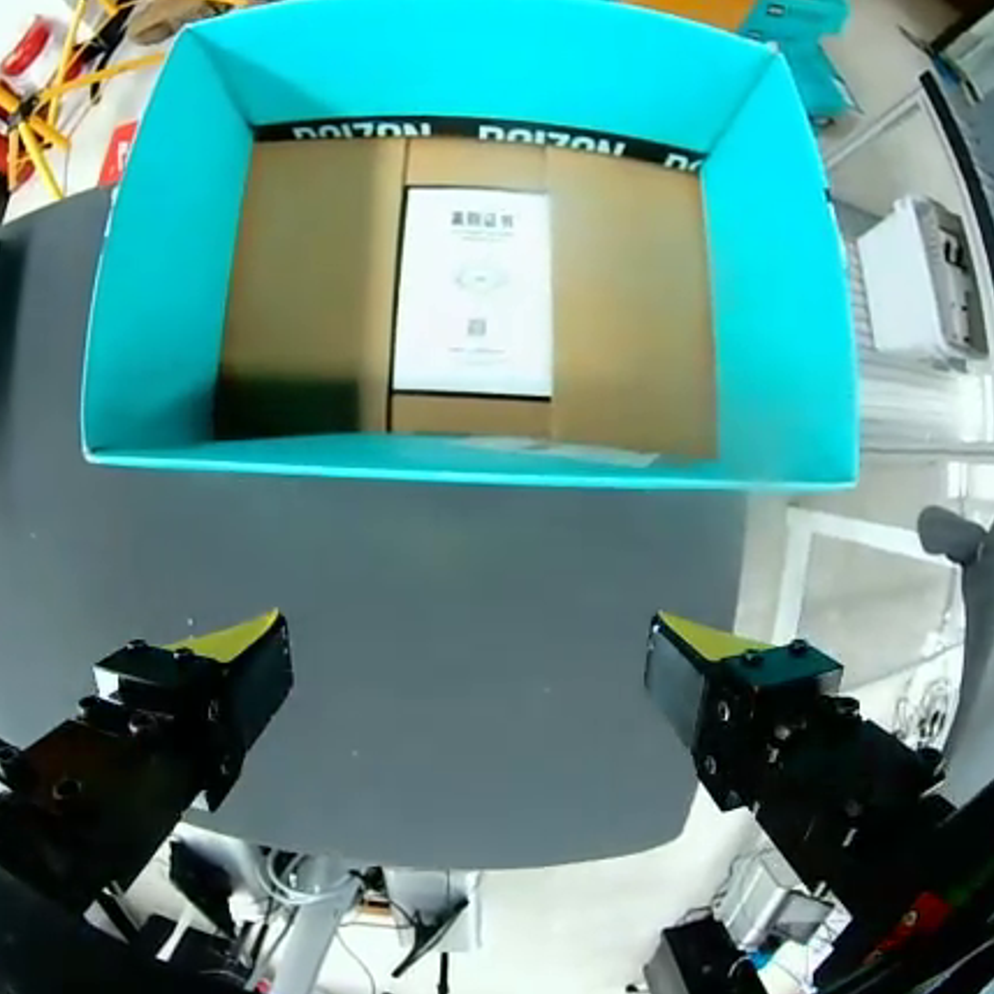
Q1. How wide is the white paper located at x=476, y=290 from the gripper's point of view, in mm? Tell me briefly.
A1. Somewhere near 111 mm.

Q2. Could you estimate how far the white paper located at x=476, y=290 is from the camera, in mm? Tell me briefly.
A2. I'd estimate 345 mm.

